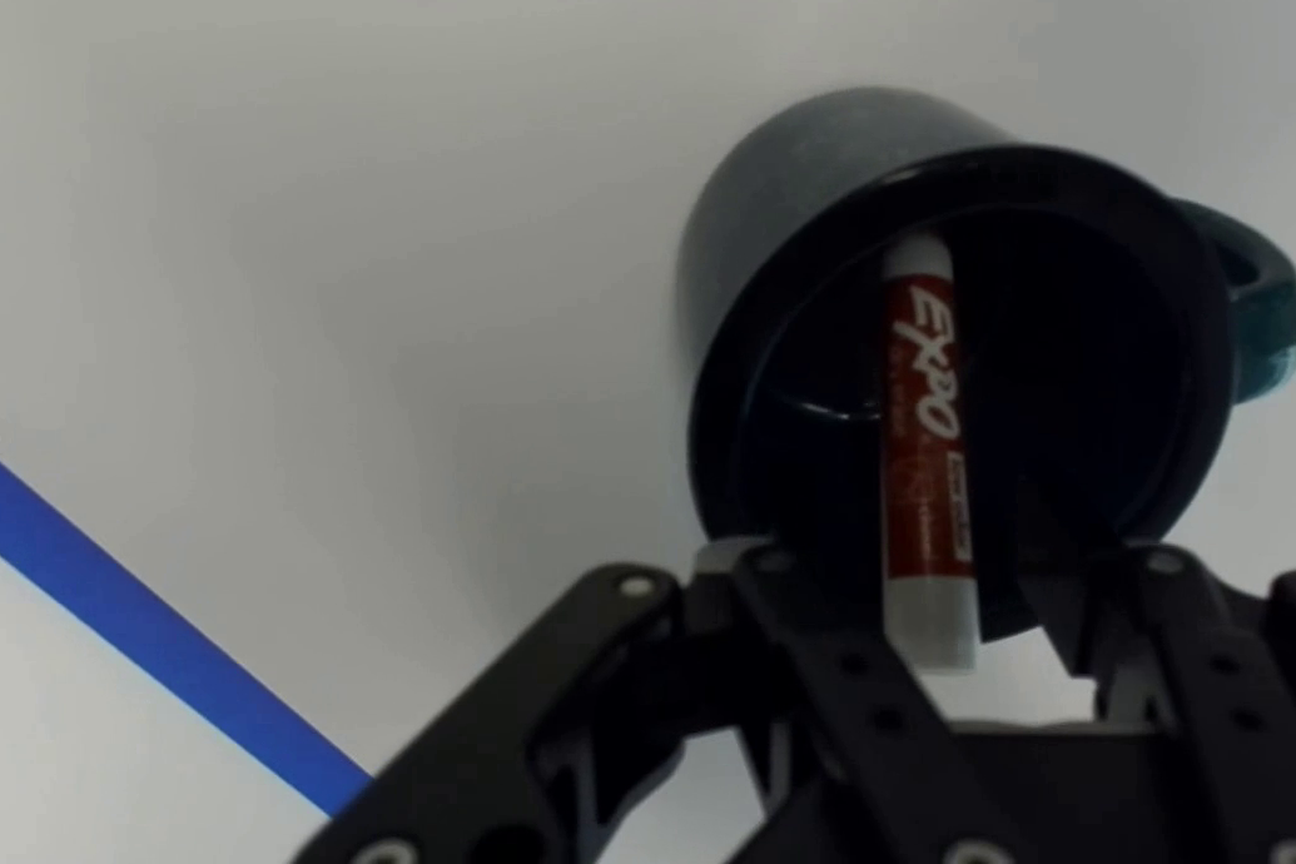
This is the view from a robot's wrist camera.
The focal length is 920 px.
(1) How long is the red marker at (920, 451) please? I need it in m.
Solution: 0.078 m end to end.
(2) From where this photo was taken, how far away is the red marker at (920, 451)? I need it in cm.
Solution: Roughly 17.6 cm.
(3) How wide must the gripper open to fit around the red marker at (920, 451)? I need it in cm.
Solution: 1.6 cm, roughly.
